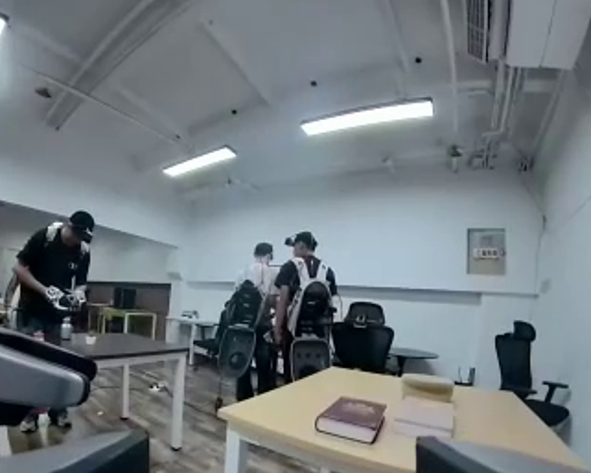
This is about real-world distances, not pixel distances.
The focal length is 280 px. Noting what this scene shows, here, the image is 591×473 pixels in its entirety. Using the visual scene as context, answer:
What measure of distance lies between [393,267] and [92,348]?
3.239 m

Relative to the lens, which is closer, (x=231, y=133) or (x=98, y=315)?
(x=231, y=133)

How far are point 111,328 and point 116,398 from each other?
4121 mm

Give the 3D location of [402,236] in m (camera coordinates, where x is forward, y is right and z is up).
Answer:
(3.481, 1.356, 0.029)

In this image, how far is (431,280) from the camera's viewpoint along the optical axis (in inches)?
124.70

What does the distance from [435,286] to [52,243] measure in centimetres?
374.5

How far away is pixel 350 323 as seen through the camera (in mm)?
2117

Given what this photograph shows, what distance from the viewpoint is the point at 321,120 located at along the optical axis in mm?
2577

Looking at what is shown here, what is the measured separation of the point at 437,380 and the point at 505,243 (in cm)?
271.6

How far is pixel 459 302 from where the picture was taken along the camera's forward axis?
3009mm

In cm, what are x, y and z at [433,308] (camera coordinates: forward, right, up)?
(312.9, 169.7, -81.6)

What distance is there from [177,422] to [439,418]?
167.2cm

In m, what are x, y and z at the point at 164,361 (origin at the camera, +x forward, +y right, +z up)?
(3.915, -2.152, -1.974)

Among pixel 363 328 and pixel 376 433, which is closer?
pixel 376 433

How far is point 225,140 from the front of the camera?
12.556 ft

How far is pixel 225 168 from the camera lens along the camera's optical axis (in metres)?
4.524

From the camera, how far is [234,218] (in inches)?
192.74

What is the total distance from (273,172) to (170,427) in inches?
147.67

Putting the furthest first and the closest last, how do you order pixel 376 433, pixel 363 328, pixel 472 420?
1. pixel 363 328
2. pixel 472 420
3. pixel 376 433

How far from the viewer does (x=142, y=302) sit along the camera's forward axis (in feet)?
18.417

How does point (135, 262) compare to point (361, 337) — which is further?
point (135, 262)

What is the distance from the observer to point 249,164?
437.8cm

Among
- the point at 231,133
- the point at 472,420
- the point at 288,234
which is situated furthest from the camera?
the point at 288,234
